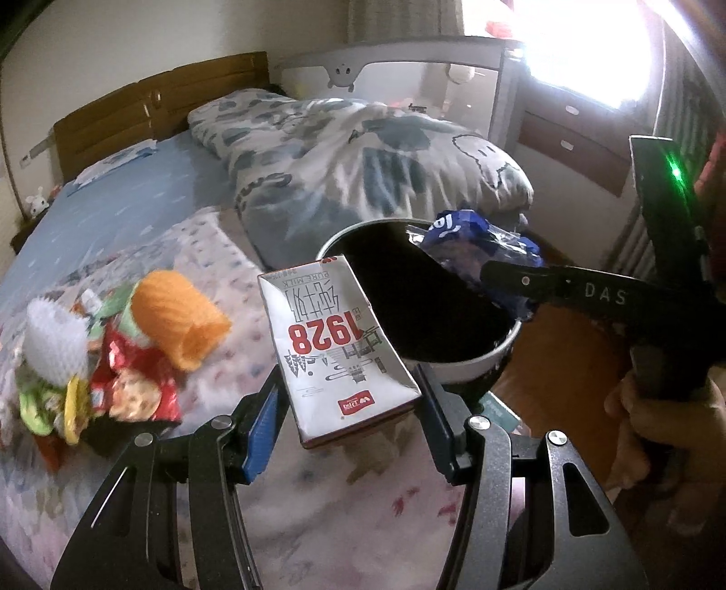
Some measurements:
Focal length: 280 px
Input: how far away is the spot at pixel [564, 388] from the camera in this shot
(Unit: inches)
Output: 32.1
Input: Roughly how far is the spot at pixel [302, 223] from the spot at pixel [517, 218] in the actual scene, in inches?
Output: 19.6
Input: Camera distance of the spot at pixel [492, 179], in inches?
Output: 16.8
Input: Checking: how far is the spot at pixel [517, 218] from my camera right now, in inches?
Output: 21.4
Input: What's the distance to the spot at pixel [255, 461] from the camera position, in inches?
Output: 2.7
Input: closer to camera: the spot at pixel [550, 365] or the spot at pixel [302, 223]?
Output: spot at pixel [302, 223]
